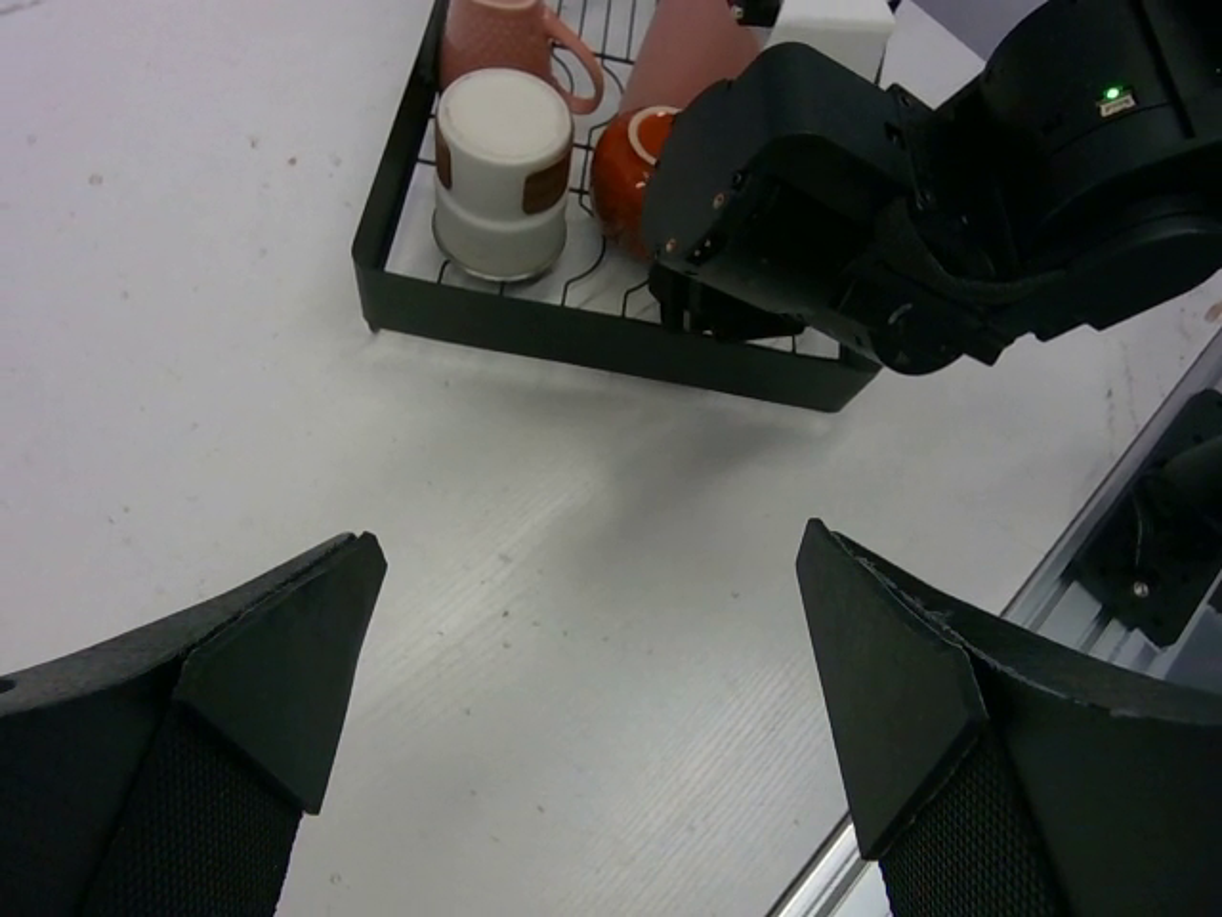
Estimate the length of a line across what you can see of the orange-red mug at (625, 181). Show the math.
Real size ≈ 7.0 cm
Opposite edges: (614, 242), (639, 112)
Apparent size = √((639 − 614)² + (242 − 112)²) = 132 px
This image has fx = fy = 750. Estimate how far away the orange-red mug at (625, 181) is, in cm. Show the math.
Depth = focal length × real size ÷ apparent size = 750 × 7.0 ÷ 132 = 39.8 cm
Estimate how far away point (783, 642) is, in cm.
39.9
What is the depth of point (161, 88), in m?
0.461
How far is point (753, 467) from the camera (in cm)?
43.7
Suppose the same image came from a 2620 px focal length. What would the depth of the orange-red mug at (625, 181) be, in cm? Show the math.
Depth = focal length × real size ÷ apparent size = 2620 × 7.0 ÷ 132 = 138.9 cm
